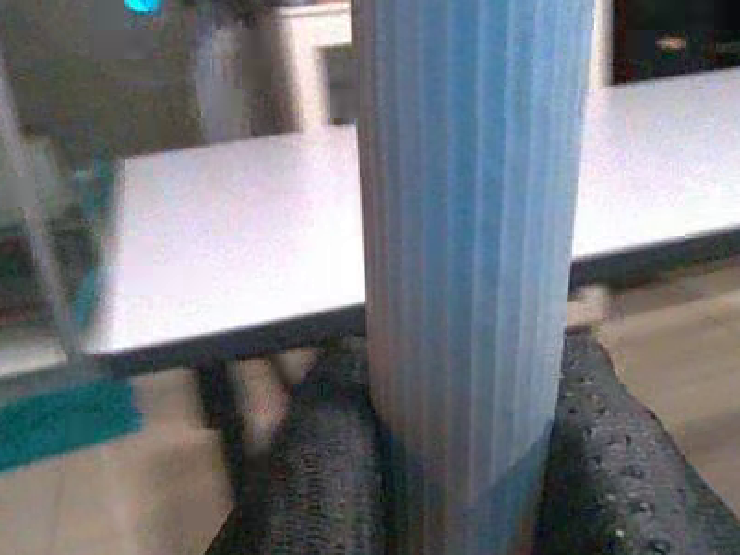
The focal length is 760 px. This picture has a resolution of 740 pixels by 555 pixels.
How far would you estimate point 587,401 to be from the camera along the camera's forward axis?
7.5 centimetres

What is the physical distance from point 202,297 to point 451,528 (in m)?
0.48

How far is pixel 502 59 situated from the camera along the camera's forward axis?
0.06 m

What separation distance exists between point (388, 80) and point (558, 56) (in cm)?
1.4

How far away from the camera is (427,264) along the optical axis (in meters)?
0.07

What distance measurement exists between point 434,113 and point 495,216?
0.034 feet

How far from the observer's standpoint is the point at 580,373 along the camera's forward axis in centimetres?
8.0

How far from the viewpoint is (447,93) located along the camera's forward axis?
62 millimetres

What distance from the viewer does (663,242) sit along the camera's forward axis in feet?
1.85

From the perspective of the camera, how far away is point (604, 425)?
71 millimetres

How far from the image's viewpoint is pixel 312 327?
19.91 inches

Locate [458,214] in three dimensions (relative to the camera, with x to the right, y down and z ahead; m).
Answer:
(0.008, -0.005, 0.065)

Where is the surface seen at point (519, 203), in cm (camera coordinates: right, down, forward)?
(1.3, -0.6, 6.5)

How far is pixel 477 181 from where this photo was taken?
0.211 feet

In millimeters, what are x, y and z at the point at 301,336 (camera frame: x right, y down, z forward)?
(-47, 41, 508)

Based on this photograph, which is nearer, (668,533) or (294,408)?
(668,533)

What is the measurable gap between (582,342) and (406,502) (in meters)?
0.03

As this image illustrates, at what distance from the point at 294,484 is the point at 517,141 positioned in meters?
0.04
